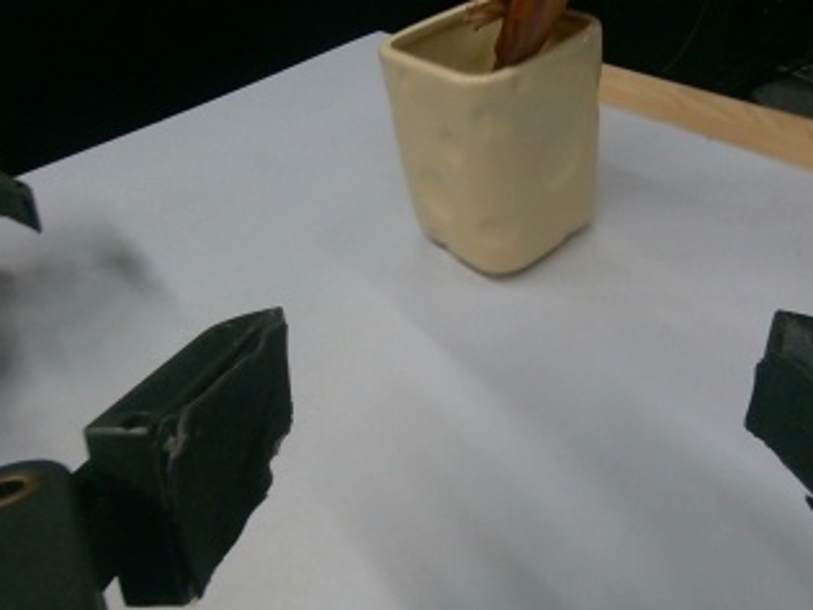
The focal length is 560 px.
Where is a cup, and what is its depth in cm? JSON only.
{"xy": [495, 129], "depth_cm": 23.4}
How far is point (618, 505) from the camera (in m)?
0.204
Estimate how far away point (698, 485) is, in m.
0.206
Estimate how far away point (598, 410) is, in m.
0.234
